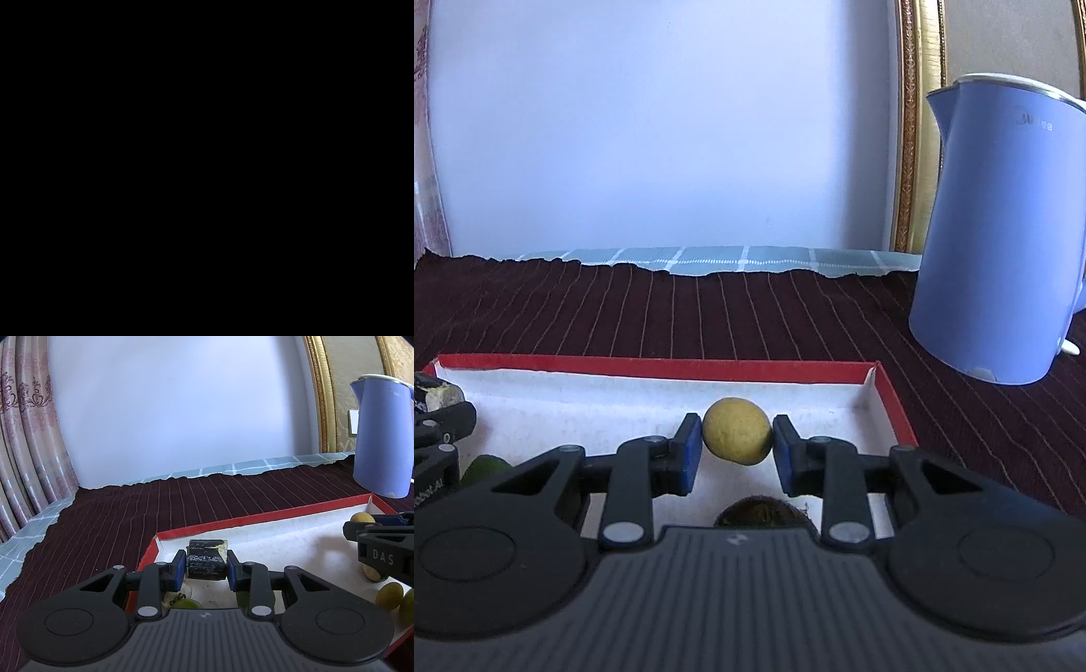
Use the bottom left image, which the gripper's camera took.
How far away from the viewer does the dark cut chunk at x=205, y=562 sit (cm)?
Its depth is about 13.3 cm.
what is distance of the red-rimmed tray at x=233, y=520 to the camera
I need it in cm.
That's 23.0 cm.
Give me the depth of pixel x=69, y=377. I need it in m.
It's 0.651 m away.
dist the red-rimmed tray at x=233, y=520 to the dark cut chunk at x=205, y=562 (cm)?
Straight line: 10.5 cm.
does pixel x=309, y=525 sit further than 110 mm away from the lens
Yes.
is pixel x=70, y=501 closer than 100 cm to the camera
Yes.
